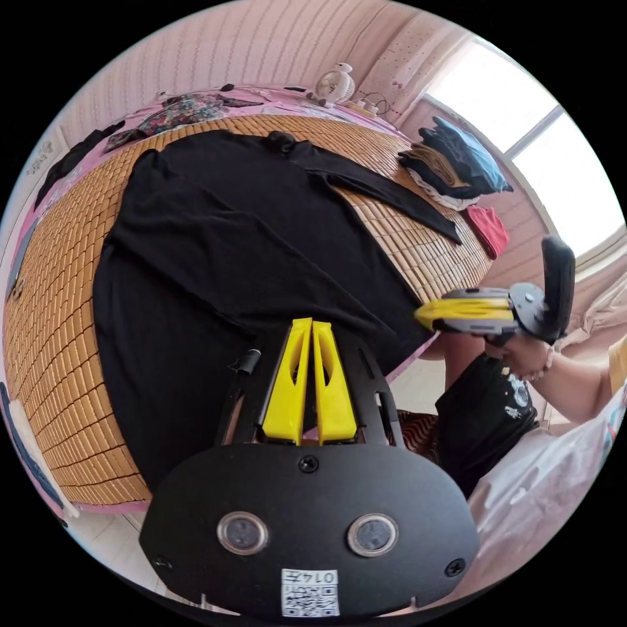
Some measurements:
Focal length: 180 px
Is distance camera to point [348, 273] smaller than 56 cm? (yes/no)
Yes

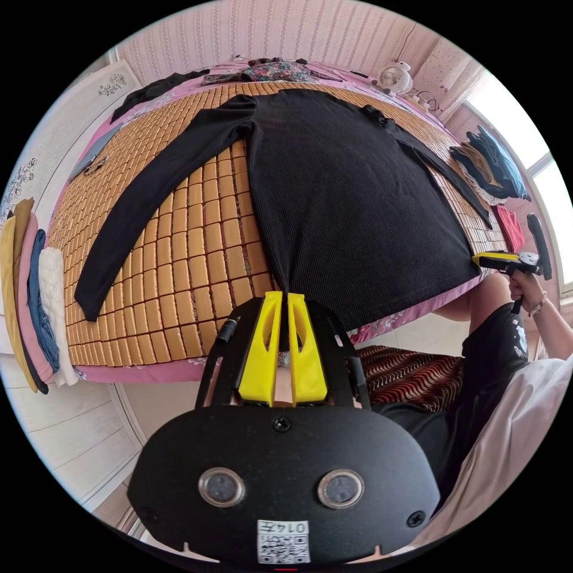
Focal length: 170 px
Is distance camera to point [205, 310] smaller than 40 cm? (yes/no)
Yes

